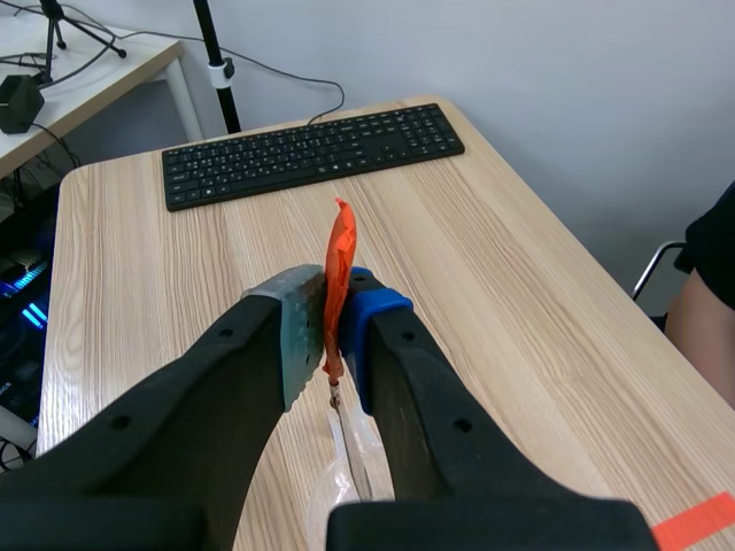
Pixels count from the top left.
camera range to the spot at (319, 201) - 60 centimeters
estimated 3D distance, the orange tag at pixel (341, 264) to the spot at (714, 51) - 73 centimeters
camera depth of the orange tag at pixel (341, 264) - 11 centimeters
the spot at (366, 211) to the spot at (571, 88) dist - 38 centimeters
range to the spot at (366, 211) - 58 centimeters
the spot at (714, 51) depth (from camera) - 59 centimeters
